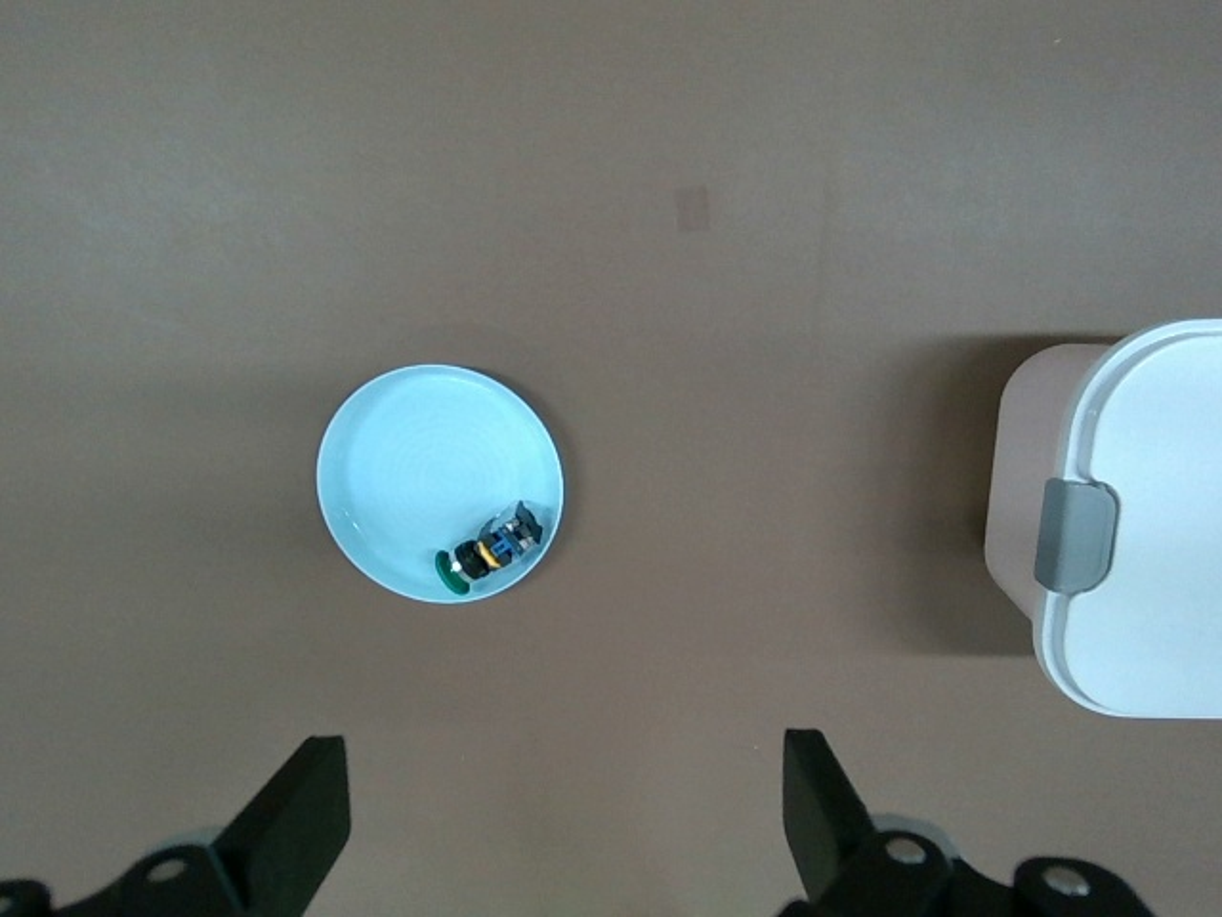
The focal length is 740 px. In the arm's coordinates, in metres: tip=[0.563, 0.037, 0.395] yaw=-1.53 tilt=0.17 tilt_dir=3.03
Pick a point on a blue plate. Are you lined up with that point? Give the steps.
Blue plate: at (430, 447)
Going straight down, the gripper lands at: (616, 414)
Offset right in the image ≈ -0.141 m
Offset up in the image ≈ -0.022 m
Image right, in the arm's axes = (cos(yaw), sin(yaw)) = (cos(-1.53), sin(-1.53)) = (0.041, -0.999)
Image up, in the arm's axes = (-sin(yaw), cos(yaw)) = (0.999, 0.041)
Move = offset right × image right + offset up × image up = -0.141 × (0.041, -0.999) + (-0.022) × (0.999, 0.041) = (-0.028, 0.140) m
New position = tip + move = (0.563, 0.037) + (-0.028, 0.140) = (0.535, 0.177) m
Distance to move = √((-0.028)² + 0.140²) = 0.143 m
Lined up (within 0.02 m)? 0.143 ≥ 0.02, so no
